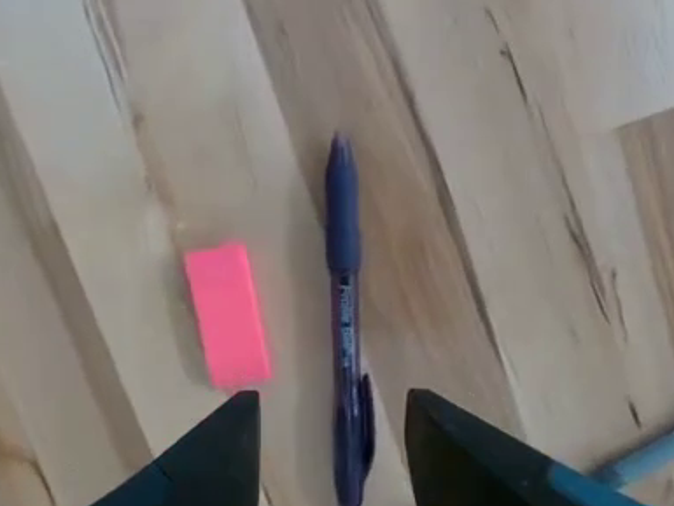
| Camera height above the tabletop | 19.7 cm. |
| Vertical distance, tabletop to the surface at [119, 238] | 0.0 cm. |
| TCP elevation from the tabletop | 9.3 cm. |
